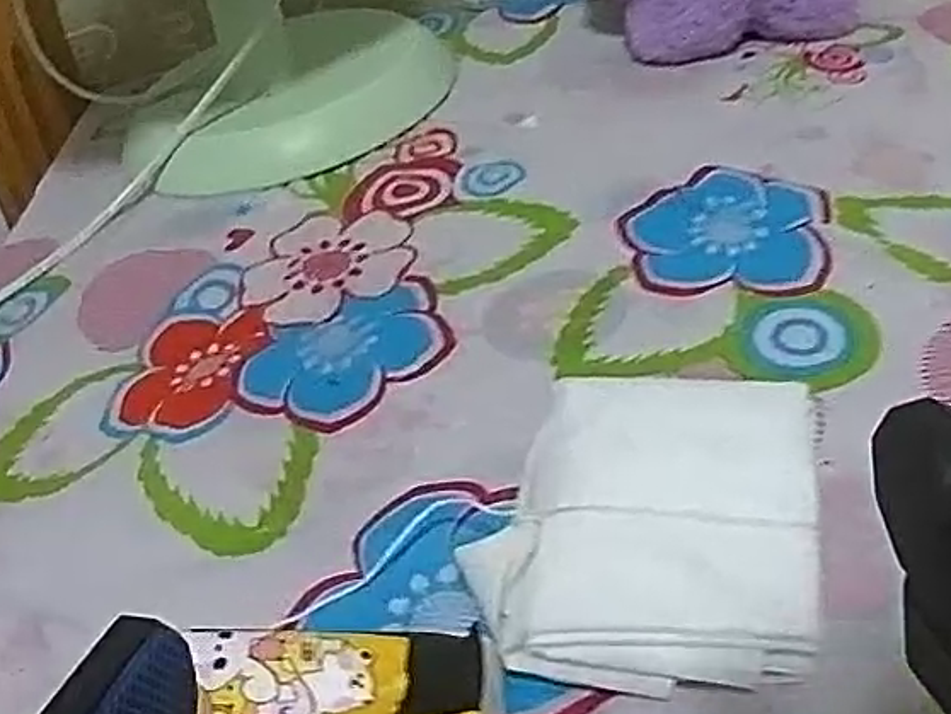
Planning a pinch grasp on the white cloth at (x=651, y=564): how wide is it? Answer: 7.4 centimeters
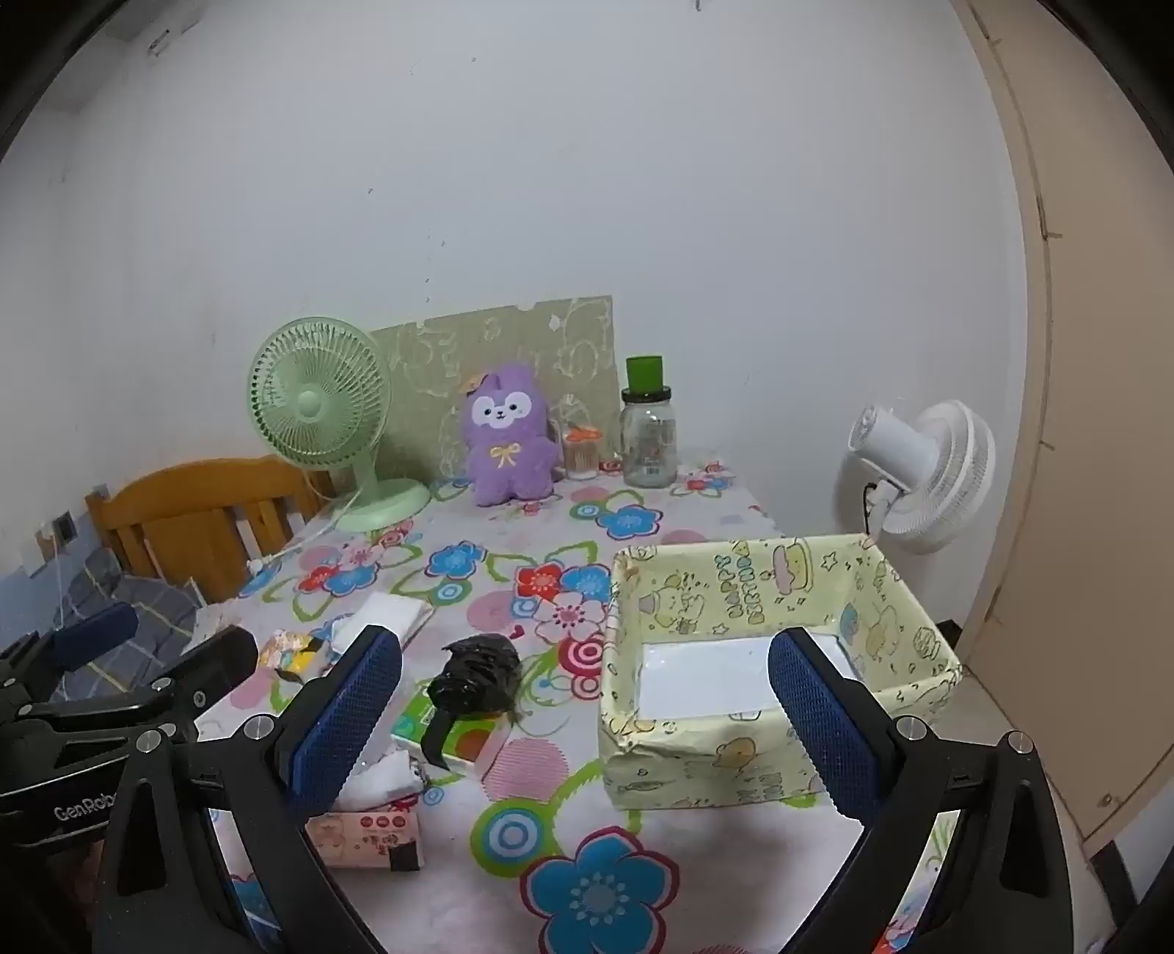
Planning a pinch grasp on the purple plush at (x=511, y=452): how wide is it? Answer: 12.3 centimeters
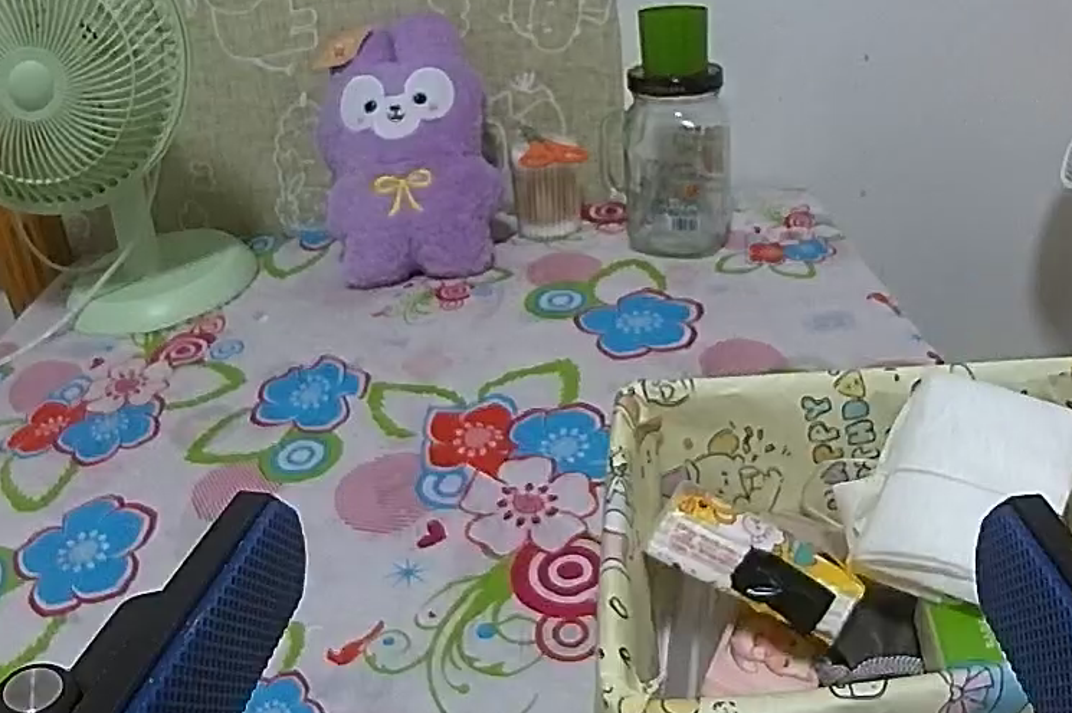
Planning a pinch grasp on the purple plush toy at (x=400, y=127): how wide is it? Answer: 12.7 centimeters
